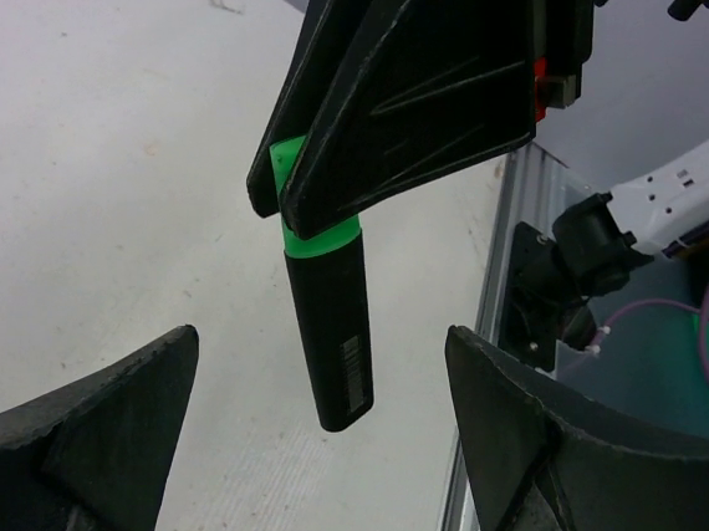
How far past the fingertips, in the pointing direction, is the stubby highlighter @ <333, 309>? 0.8 cm ahead.
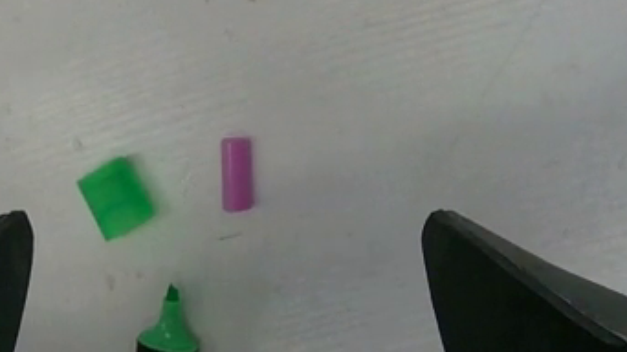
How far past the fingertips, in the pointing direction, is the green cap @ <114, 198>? 9.3 cm ahead.
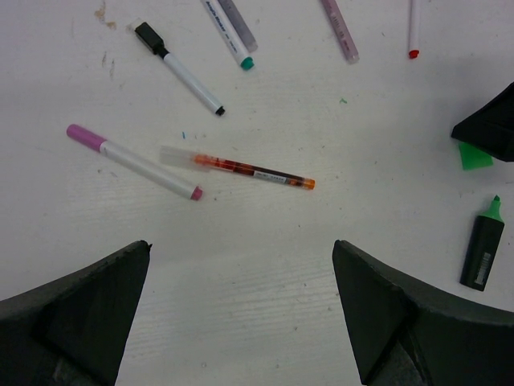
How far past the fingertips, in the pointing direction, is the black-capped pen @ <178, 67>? 19.1 cm ahead.
